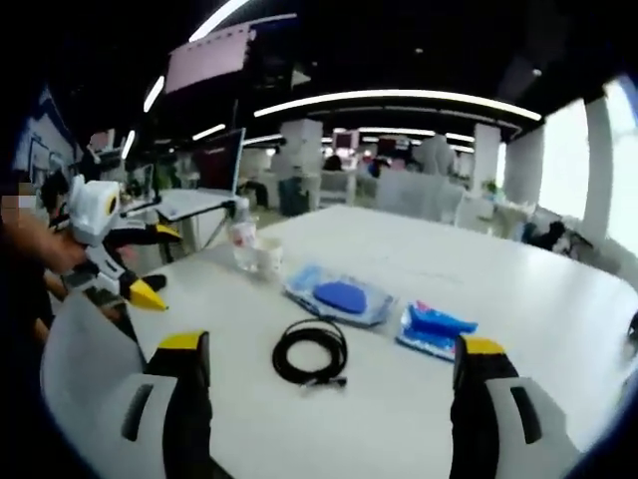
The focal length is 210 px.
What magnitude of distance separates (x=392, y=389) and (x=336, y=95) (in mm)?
4606

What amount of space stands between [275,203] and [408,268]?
4.081m

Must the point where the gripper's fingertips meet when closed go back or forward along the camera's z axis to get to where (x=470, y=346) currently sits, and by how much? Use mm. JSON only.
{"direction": "back", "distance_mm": 53}

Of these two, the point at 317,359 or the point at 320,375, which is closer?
the point at 320,375

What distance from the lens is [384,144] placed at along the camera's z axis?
3.212 meters

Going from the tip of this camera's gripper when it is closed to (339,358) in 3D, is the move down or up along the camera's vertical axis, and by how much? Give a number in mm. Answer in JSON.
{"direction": "down", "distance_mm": 108}

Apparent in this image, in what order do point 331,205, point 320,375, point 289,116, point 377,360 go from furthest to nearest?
point 289,116 → point 331,205 → point 377,360 → point 320,375

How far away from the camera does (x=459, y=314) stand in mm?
352

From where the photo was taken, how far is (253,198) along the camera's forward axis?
4.351 m

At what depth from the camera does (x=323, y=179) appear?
3.031m

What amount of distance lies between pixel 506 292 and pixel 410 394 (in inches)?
16.29

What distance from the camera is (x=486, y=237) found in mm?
809

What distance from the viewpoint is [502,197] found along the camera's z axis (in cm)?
243.6

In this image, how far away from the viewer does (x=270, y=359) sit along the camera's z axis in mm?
267

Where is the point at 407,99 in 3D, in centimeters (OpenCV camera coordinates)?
(186.9, -340.0, 392.3)

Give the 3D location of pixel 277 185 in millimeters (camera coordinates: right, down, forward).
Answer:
(-967, -1095, 3852)

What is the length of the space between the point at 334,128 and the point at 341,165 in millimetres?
2893

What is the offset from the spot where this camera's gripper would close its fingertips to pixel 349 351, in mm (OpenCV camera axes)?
(20, 109, 161)

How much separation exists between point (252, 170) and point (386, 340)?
5019 mm

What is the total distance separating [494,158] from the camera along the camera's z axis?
383.6 cm

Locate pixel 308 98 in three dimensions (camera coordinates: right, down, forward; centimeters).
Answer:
(-42.6, -309.5, 376.3)

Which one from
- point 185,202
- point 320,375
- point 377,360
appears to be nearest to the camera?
point 320,375

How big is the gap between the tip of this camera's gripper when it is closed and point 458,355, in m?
0.072

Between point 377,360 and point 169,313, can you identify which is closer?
point 377,360

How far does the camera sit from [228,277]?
472 mm

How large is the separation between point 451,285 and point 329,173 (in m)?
2.748

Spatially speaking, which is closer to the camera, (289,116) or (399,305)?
(399,305)
